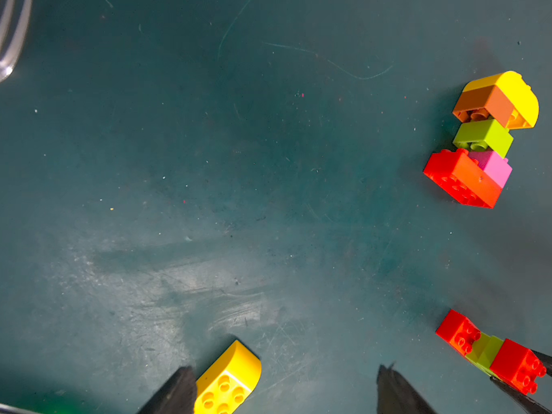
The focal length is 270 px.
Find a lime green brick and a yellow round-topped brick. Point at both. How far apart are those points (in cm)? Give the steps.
Lime green brick: pixel (479, 135), depth ≈ 22.4 cm
Yellow round-topped brick: pixel (229, 379), depth ≈ 20.4 cm
Gap across the image ≈ 27.0 cm
Depth gap = 22.4 - 20.4 = 2.0 cm
Total distance = √(gap across the image² + depth gap²) = √(27.0² + 2.0²) = 27.1 cm
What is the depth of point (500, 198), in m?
0.29
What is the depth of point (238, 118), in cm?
19.2
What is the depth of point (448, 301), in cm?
29.3
